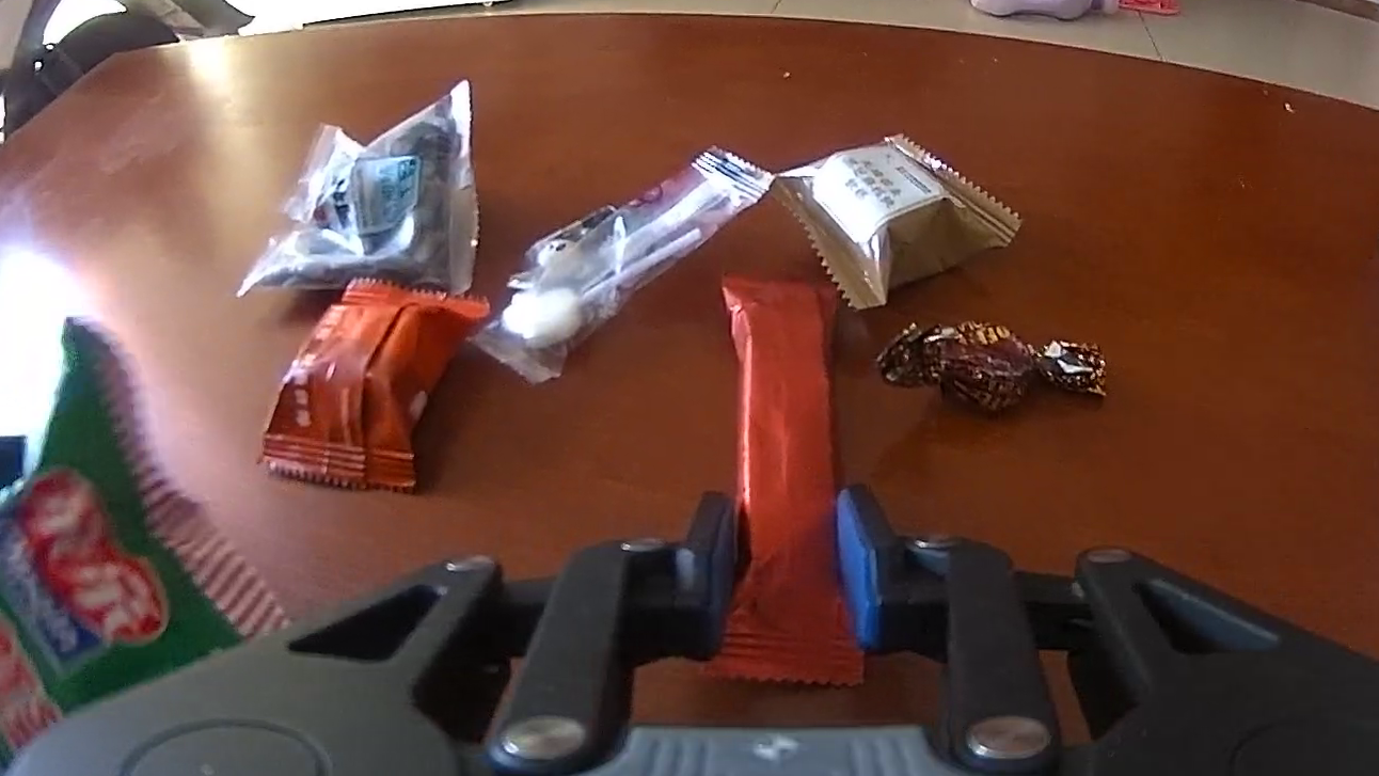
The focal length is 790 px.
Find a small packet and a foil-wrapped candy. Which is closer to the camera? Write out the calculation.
Small packet: pixel (887, 216), depth ≈ 21.9 cm
Foil-wrapped candy: pixel (982, 365), depth ≈ 19.1 cm
Compare the depths: 19.1 < 21.9
Answer: foil-wrapped candy
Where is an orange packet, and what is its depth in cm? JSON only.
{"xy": [353, 394], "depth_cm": 19.0}
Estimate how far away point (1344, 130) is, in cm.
31.4
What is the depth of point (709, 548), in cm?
10.4
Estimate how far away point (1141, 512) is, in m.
0.175
